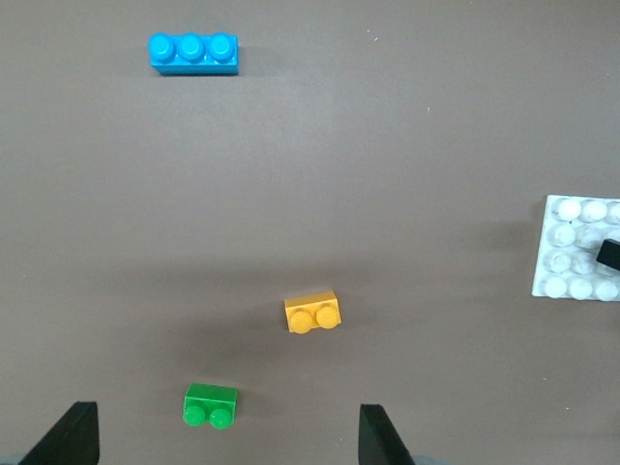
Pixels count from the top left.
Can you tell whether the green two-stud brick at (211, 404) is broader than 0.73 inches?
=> Yep.
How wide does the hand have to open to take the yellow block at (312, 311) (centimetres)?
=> The yellow block at (312, 311): about 4.1 centimetres.
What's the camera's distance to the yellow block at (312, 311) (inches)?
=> Approximately 20.2 inches.
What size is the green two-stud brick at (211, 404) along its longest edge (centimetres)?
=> Somewhere around 6.4 centimetres.
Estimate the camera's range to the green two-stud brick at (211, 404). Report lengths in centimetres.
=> Around 53.8 centimetres.
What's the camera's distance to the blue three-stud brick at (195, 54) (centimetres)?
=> Roughly 46.5 centimetres.
